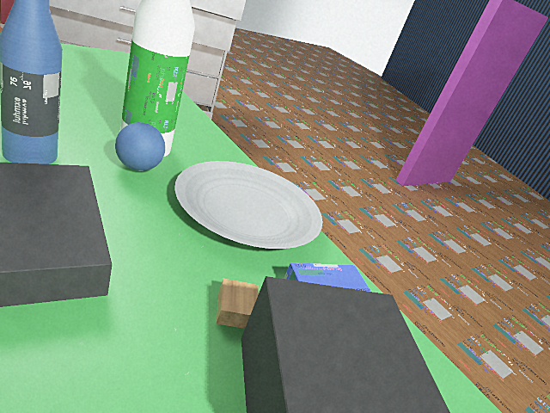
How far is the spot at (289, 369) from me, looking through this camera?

27.5 centimeters

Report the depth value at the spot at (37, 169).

44.0 centimeters

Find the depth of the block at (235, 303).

39.6 centimeters

